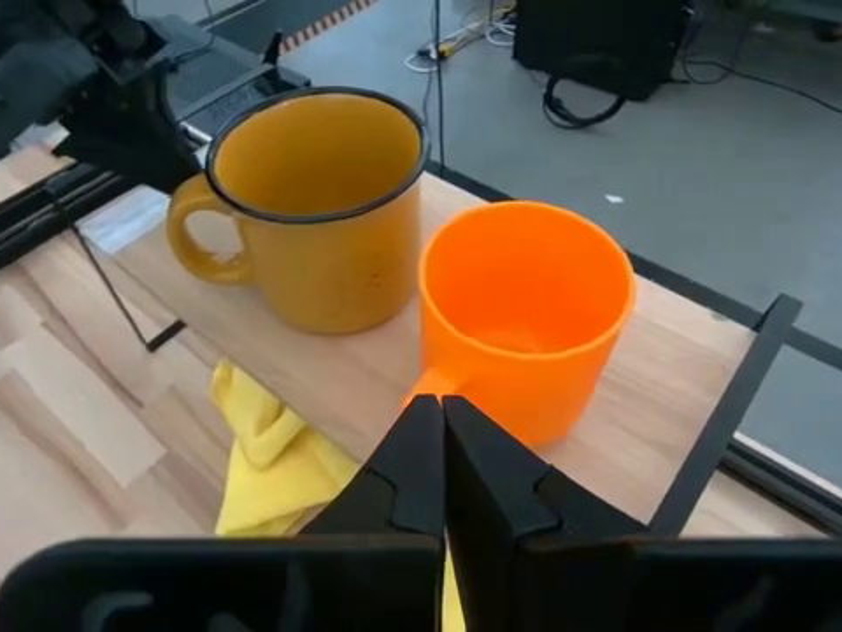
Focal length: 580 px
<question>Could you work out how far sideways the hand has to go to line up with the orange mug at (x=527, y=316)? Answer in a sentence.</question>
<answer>The left/right displacement of the orange mug at (x=527, y=316) relative to the tool tip is 5.6cm right.</answer>
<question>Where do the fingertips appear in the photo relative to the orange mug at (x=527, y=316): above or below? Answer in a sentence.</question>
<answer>The fingertips appear below the orange mug at (x=527, y=316) in the photo.</answer>
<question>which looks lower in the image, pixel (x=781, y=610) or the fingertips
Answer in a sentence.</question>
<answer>Pixel (x=781, y=610) is lower in the image.</answer>
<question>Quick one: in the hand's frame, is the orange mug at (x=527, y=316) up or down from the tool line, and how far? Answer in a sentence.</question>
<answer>The gripper's vertical error to the orange mug at (x=527, y=316), expressed in its own frame, is 4.7cm down.</answer>
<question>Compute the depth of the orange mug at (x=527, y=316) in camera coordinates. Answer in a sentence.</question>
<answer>The orange mug at (x=527, y=316) sits 29.7cm from the camera.</answer>
